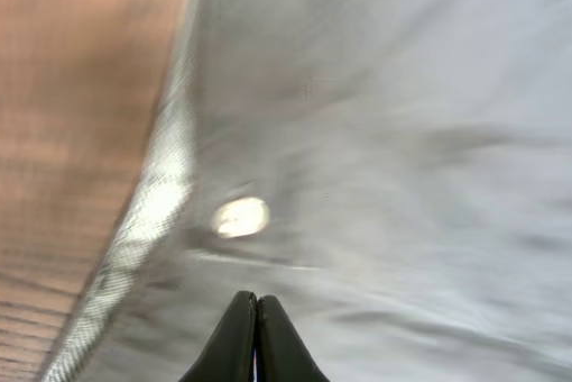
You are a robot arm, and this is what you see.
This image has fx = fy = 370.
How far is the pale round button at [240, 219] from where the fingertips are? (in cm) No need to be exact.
The pale round button at [240, 219] is 7 cm away.

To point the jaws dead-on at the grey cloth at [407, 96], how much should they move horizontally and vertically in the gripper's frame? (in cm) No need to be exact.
The alignment correction needed for the grey cloth at [407, 96] in the gripper frame is 7 cm to the right and 3 cm up.

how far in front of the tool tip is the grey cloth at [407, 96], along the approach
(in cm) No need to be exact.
Roughly 10 cm.

